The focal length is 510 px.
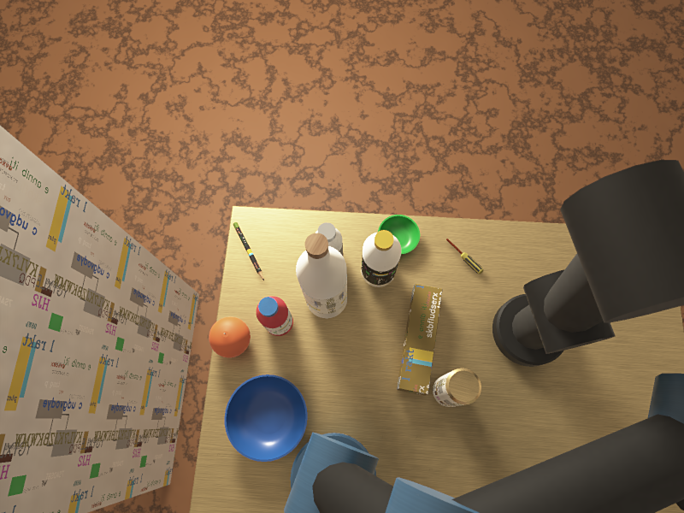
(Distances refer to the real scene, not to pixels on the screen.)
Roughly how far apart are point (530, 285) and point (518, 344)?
0.173 m

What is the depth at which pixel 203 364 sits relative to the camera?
1.748 metres

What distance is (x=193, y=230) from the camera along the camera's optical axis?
1899 mm

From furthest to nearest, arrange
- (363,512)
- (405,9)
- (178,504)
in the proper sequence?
(405,9), (178,504), (363,512)

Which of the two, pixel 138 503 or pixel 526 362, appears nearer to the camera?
pixel 526 362

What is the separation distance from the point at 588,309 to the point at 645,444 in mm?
143

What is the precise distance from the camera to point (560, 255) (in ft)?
3.160

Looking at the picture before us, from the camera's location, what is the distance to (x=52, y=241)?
93.8cm

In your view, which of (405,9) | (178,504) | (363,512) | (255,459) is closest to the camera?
(363,512)

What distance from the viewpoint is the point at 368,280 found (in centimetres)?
92.5

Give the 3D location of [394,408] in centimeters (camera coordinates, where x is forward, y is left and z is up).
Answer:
(88.3, -9.0, -26.1)

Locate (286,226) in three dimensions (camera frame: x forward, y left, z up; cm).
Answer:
(98.9, 10.6, 5.8)

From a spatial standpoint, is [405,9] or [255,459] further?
[405,9]

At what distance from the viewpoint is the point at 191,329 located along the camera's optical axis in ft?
5.791

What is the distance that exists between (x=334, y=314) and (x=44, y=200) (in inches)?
21.65

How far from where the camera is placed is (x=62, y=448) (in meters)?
1.010

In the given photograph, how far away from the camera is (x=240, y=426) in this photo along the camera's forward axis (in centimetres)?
86.6

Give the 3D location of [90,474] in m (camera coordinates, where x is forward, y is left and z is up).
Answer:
(1.123, 0.550, -0.477)

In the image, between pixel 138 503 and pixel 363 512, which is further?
pixel 138 503

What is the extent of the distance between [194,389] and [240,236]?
3.087ft

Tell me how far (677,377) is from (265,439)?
608 mm

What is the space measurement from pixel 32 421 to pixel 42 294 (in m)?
0.224

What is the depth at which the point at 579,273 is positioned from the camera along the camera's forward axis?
488 mm
